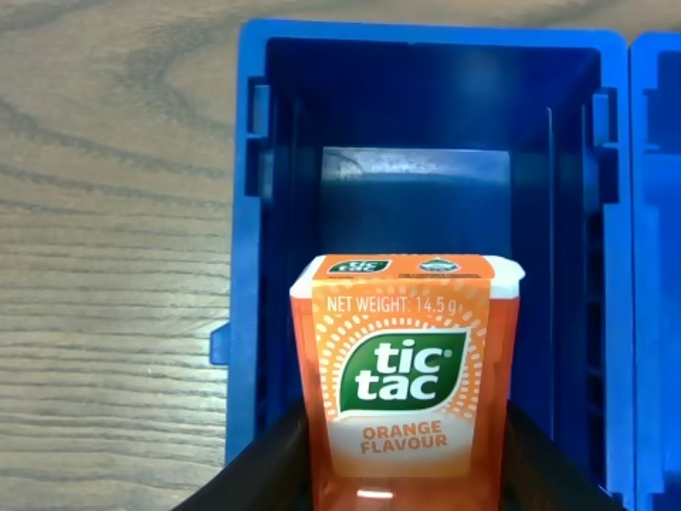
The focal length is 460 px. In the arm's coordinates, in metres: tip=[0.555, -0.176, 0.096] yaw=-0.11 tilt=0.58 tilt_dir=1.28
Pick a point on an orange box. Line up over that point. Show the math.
Orange box: pixel (410, 372)
Spot straight below the gripper: (398, 426)
Error right in the picture ≈ 0.000 m
Error up in the picture ≈ 0.014 m
Picture right, in the arm's axes = (cos(yaw), sin(yaw)) = (cos(-0.11), sin(-0.11)) = (0.994, -0.110)
Picture up, in the arm's axes = (-sin(yaw), cos(yaw)) = (0.110, 0.994)
Move = error right * picture right + error up * picture up = 0.000 * (0.994, -0.110) + 0.014 * (0.110, 0.994) = (0.002, 0.014) m
New position = tip + move = (0.555, -0.176) + (0.002, 0.014) = (0.557, -0.162) m
Length of the move = sqrt(0.002^2 + 0.014^2) = 0.014 m
Lined up before the move (within 0.02 m)? 0.014 < 0.02, so yes
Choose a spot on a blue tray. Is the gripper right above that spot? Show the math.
Blue tray: pixel (244, 256)
Spot straight below the gripper: (398, 426)
Error right in the picture ≈ -0.036 m
Error up in the picture ≈ 0.036 m
Picture right, in the arm's axes = (cos(yaw), sin(yaw)) = (cos(-0.11), sin(-0.11)) = (0.994, -0.110)
Picture up, in the arm's axes = (-sin(yaw), cos(yaw)) = (0.110, 0.994)
Move = error right * picture right + error up * picture up = -0.036 * (0.994, -0.110) + 0.036 * (0.110, 0.994) = (-0.032, 0.040) m
New position = tip + move = (0.555, -0.176) + (-0.032, 0.040) = (0.523, -0.136) m
Length of the move = sqrt((-0.032)^2 + 0.040^2) = 0.051 m
Lined up (within 0.02 m)? 0.051 >= 0.02, so no
